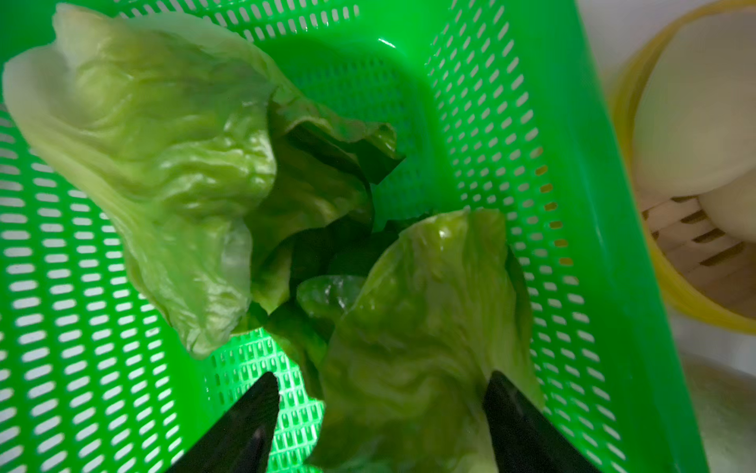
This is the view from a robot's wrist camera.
Projected onto the approach axis, the distance from the fingertips to the bagged cabbage at (153, 107) comes to 3 cm.
The off-center distance of the green tray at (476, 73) from the gripper centerline is 5 cm right.
Relative to the end effector, the bagged cabbage at (153, 107) falls on the left.
The green tray appears at a camera distance of 14 cm.
